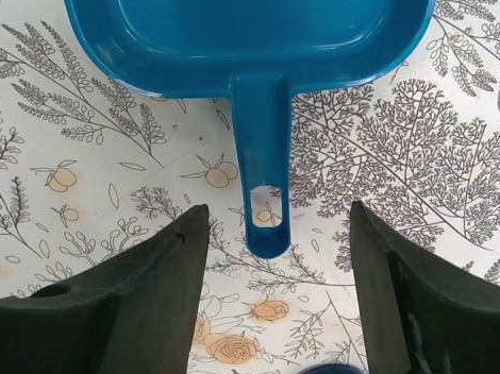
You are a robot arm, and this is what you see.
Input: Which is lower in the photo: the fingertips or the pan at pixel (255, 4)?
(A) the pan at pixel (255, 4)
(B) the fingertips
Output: B
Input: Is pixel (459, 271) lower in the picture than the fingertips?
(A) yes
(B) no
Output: A
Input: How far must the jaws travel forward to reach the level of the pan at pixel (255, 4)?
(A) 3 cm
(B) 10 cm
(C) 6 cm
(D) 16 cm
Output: C
